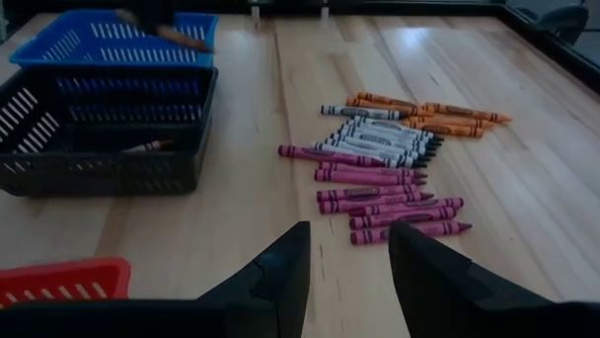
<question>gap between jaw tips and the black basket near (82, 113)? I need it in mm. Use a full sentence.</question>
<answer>The black basket near (82, 113) sits 290mm from the gripper's fingertips.</answer>
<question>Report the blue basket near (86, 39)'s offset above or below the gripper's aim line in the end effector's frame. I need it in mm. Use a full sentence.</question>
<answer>Looking through the wrist camera, the vertical separation between the gripper's forward line and the blue basket near (86, 39) is 76mm up.</answer>
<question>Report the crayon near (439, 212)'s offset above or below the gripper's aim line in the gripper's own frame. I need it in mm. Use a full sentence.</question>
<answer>The up/down move of the end effector in its own frame that lines it up with the crayon near (439, 212) is 52mm down.</answer>
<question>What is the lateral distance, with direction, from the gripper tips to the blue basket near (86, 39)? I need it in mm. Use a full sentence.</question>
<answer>The off-center distance of the blue basket near (86, 39) from the gripper centerline is 255mm to the left.</answer>
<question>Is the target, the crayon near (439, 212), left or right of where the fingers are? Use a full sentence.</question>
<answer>Relative to the end effector, the crayon near (439, 212) falls on the right.</answer>
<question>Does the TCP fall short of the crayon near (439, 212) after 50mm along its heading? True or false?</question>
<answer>True.</answer>
